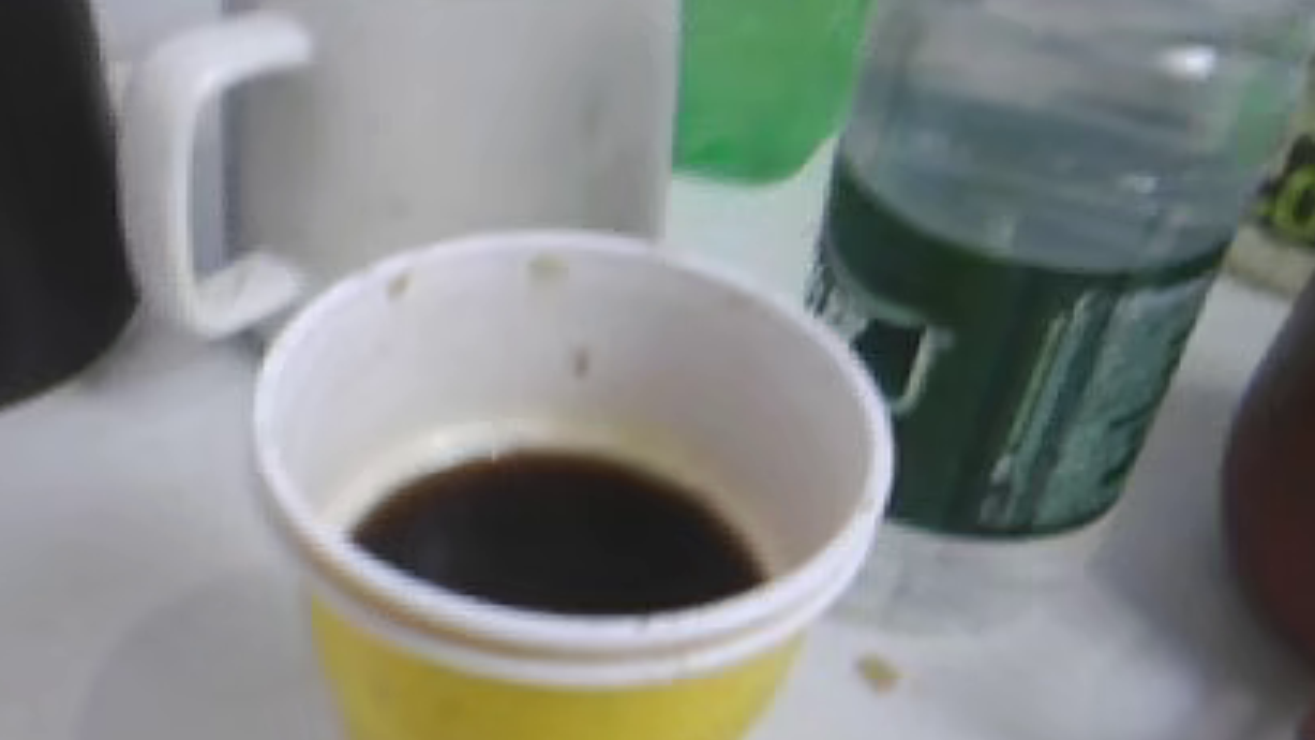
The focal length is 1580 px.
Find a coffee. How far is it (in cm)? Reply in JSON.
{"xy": [570, 532], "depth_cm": 20.2}
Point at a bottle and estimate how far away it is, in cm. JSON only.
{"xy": [1091, 40], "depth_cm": 20.4}
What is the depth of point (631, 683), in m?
0.159
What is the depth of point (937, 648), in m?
0.270
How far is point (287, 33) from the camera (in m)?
0.263
